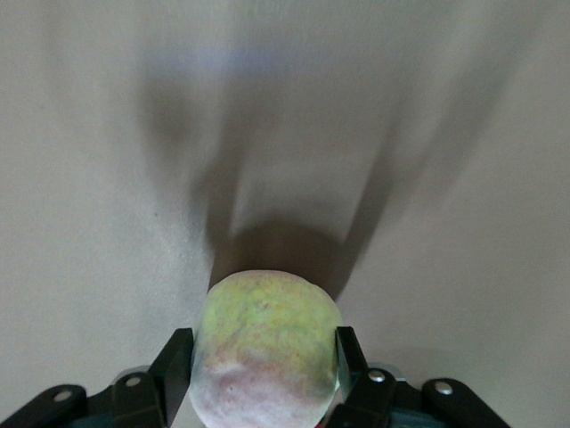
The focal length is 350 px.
(1) Is the peach @ (266, 348) at a shallower depth than the surface at (498, 259)? Return a boolean.
Solution: True
(2) For this image, determine the depth of the surface at (268, 112).
Solution: Maybe 13.8 centimeters.
(3) Which would the camera see as farther away: the surface at (414, 406) or the surface at (273, 391)?
Solution: The surface at (273, 391).
(4) whats closer to the camera the surface at (335, 284) or the surface at (84, 16)
Solution: It's the surface at (84, 16).
(5) How far into the scene is the surface at (373, 385), counting from the camera?
Solution: Close to 10.7 centimeters.
(6) how far is it the surface at (498, 259) to the surface at (268, 112)
Solution: That's roughly 13.9 centimeters.
(7) What's the as-the-crow-flies distance from the peach @ (266, 348) to the surface at (373, 385)?
Solution: Around 4.3 centimeters.
